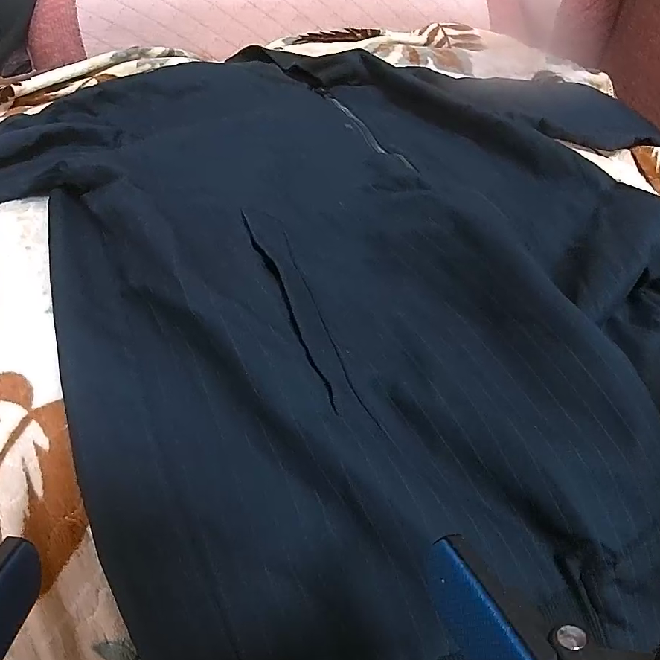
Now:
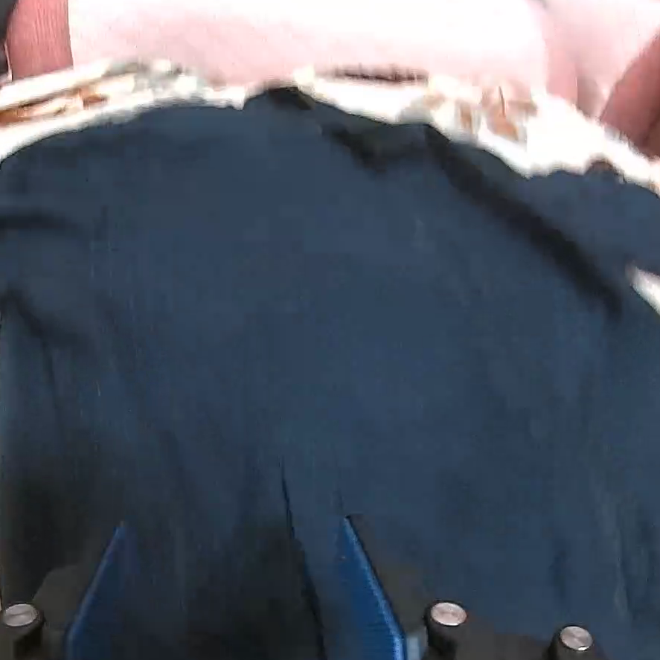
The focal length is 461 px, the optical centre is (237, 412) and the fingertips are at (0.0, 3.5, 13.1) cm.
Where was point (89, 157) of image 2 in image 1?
[104, 105]
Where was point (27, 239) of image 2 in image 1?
[67, 148]
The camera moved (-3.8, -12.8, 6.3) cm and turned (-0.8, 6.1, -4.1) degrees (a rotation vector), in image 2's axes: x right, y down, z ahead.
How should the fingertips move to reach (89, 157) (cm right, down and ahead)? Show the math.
In image 1: (104, 105)
Lens distortion: too large to triangulate
Depth ≈ 26.5 cm
Right of the camera ≈ -10.0 cm
Down from the camera ≈ -17.2 cm
From the fingertips = (right, down, depth) - fingertips = (-10.0, -17.2, 26.5) - (0.0, 3.5, 13.1) = (-10.0, -20.7, 13.4) cm
Would the fingertips close on that exact spot? no
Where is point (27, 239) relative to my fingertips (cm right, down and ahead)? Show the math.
In image 1: (67, 148)
Lens distortion: too large to triangulate
Depth ≈ 22.1 cm
Right of the camera ≈ -11.6 cm
Down from the camera ≈ -9.4 cm
From the fingertips = (right, down, depth) - fingertips = (-11.6, -9.4, 22.1) - (0.0, 3.5, 13.1) = (-11.6, -12.9, 9.0) cm
Would the fingertips close on that exact spot? no
